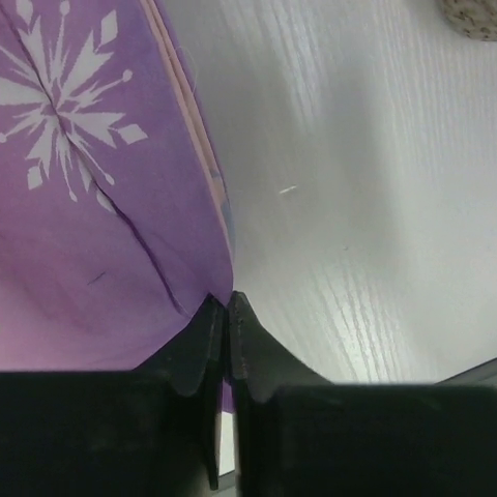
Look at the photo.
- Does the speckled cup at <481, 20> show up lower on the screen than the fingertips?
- No.
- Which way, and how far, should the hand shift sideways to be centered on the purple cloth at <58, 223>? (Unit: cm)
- Around 6.9 cm to the left.
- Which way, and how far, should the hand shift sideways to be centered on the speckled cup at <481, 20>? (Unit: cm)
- Around 10.0 cm to the right.
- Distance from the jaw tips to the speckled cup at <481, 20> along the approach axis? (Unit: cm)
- Approx. 9.1 cm.
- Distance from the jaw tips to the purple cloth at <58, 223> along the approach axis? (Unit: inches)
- The purple cloth at <58, 223> is 1.3 in ahead.
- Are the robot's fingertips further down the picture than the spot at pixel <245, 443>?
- No.
